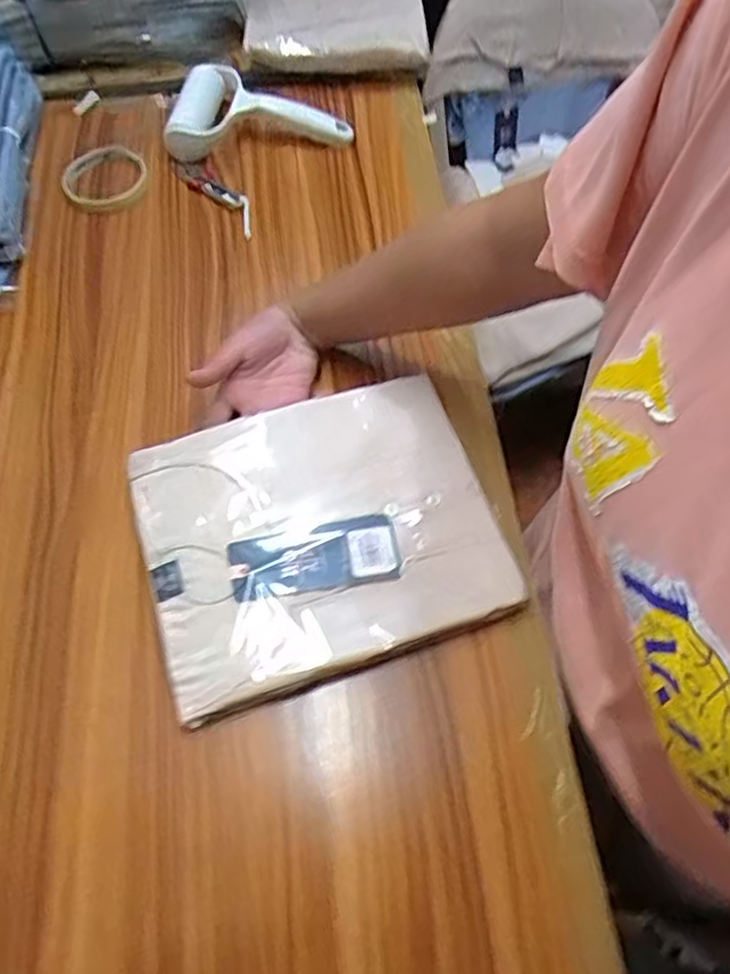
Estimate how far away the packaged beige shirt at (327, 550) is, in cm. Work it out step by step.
Edges: (154, 606), (483, 489)
Physical size ≈ 26.1 cm
Size in pixels = √((483 - 154)² + (606 - 489)²) = 349 px
Focal length ≈ 690 px
Depth = focal length × physical size / size in pixels = 690 × 26.1 / 349 = 51.6 cm
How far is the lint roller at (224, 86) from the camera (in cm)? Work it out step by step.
Edges: (164, 146), (350, 125)
Physical size ≈ 20.6 cm
Size in pixels = √((350 - 164)² + (146 - 125)²) = 187 px
Depth = focal length × physical size / size in pixels = 690 × 20.6 / 187 = 76.0 cm
